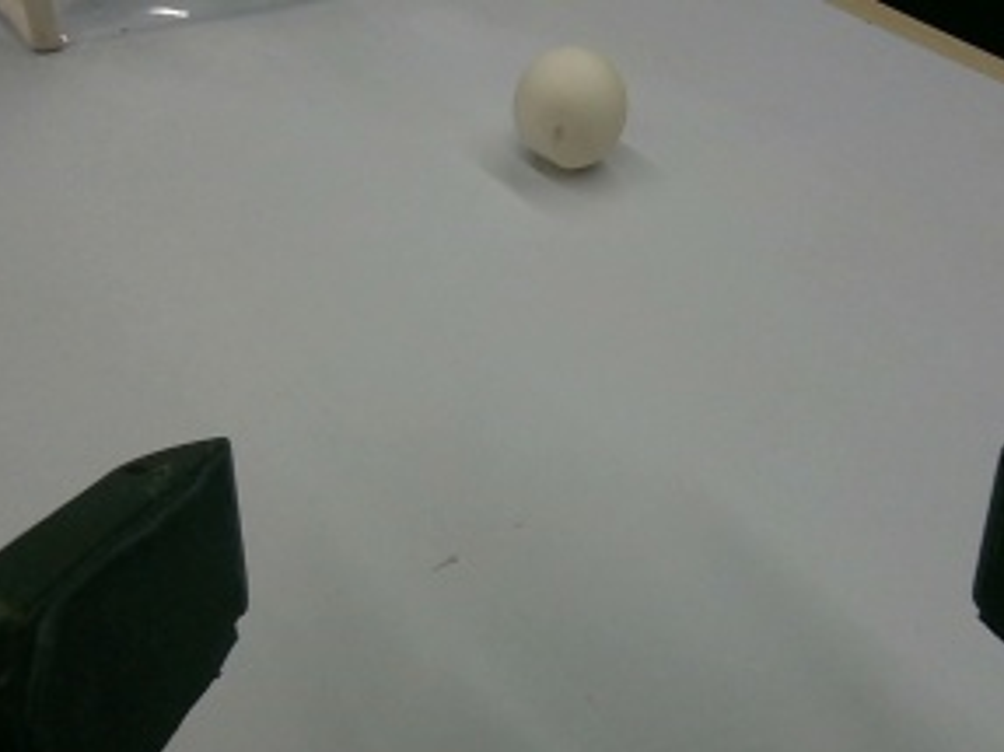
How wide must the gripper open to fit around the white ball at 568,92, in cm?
3.6 centimetres
